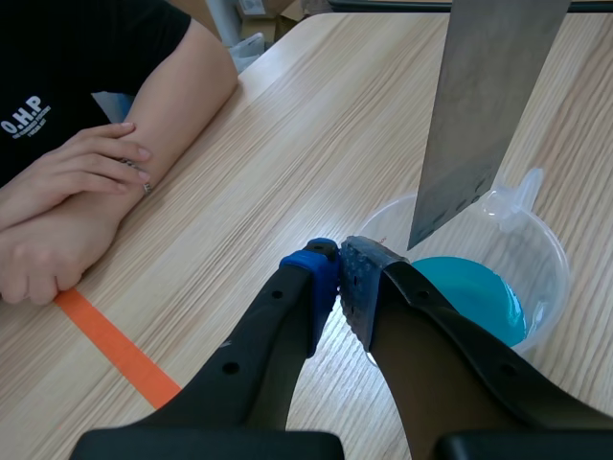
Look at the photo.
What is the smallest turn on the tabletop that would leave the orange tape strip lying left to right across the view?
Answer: 37°
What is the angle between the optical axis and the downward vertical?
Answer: 42°
